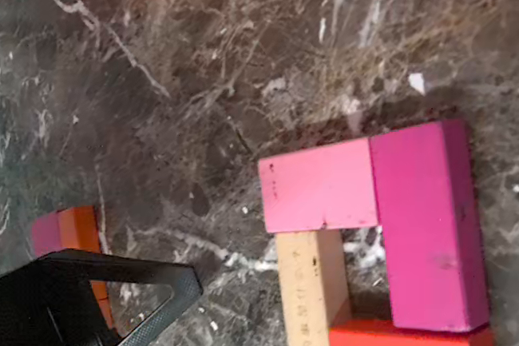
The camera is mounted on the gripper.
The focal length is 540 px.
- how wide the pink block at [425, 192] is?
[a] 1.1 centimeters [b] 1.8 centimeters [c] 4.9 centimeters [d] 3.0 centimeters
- [d]
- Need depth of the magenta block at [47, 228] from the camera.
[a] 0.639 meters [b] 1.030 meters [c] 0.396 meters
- [c]
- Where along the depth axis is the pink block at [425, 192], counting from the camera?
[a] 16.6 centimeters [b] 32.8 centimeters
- [a]
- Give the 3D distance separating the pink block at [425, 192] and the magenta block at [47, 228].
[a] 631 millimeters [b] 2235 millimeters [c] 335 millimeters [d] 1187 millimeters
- [c]
